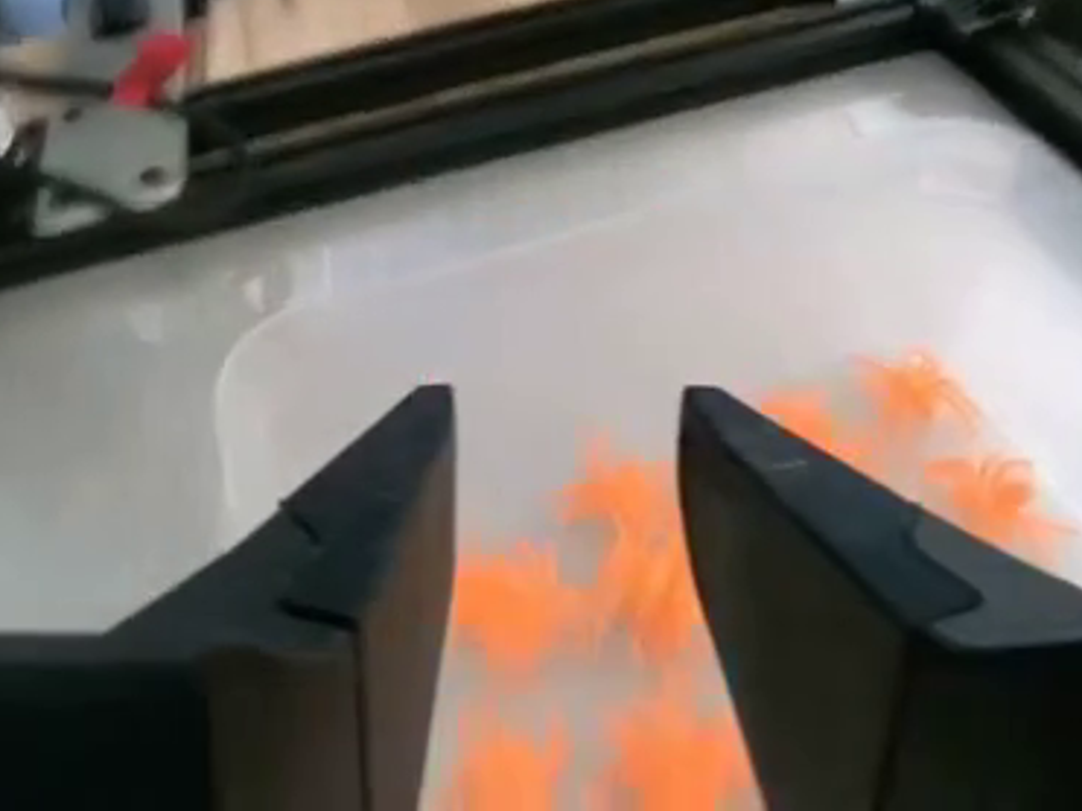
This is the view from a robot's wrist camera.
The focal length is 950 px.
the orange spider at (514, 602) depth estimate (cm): 22
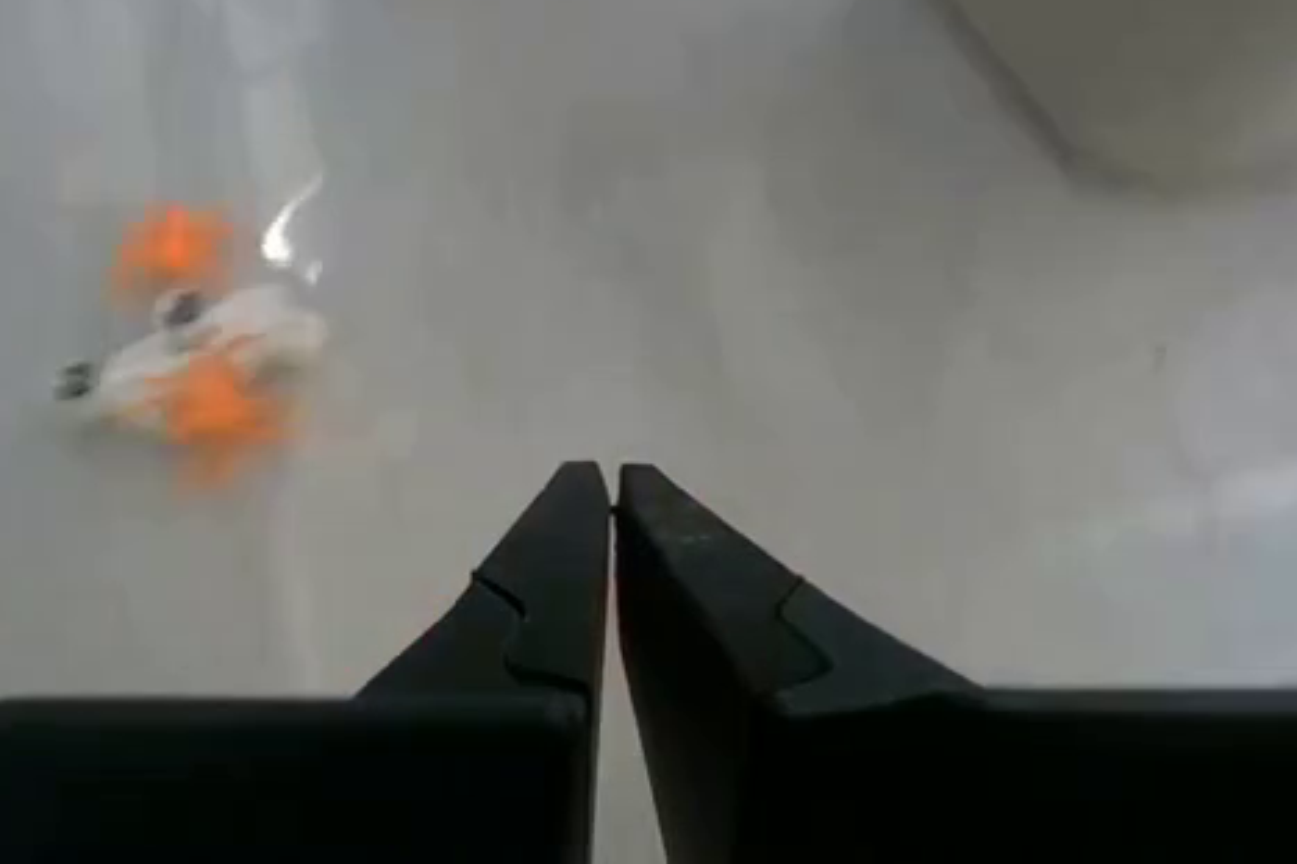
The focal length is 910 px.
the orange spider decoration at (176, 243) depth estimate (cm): 21
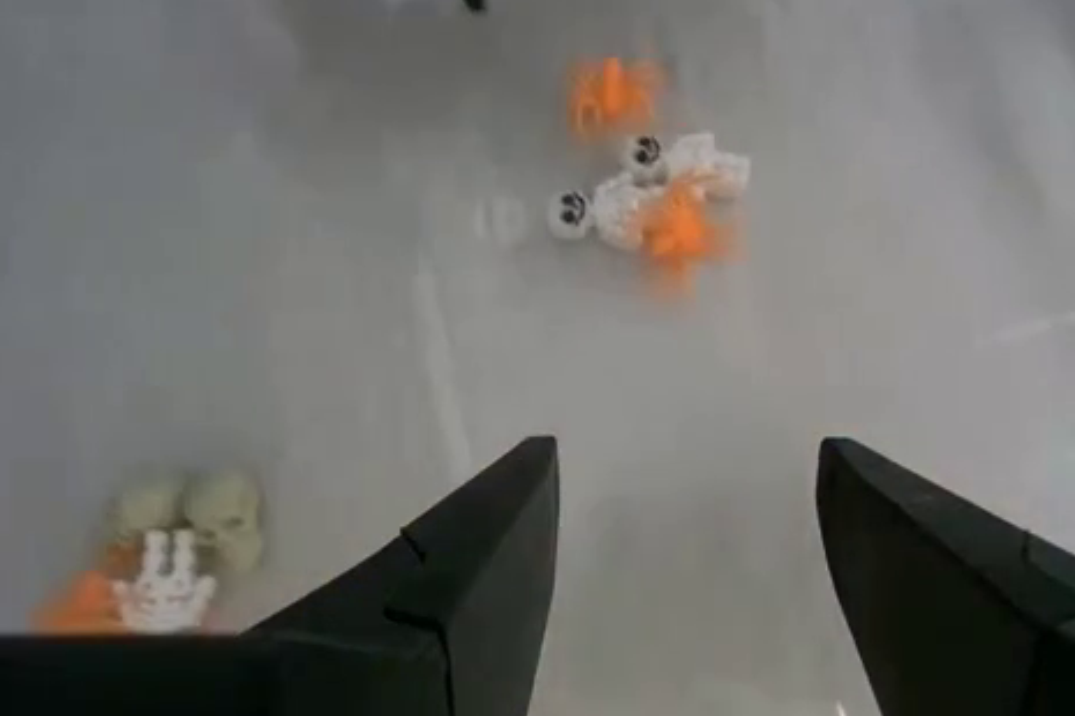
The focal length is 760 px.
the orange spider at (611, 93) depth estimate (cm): 22
